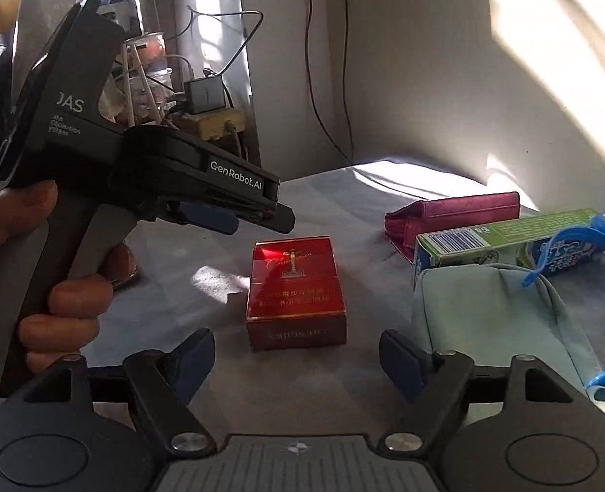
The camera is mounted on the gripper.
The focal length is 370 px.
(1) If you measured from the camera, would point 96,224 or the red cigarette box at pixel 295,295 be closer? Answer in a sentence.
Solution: The closer one is point 96,224.
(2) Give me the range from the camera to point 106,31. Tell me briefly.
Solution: 11.8 cm.
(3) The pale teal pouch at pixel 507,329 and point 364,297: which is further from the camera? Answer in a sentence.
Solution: Point 364,297 is further.
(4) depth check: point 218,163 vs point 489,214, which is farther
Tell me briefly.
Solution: Farther: point 489,214
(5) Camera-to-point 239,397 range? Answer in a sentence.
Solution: The camera is 17.7 cm from point 239,397.
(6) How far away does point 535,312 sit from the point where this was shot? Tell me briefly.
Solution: 17.2 cm.
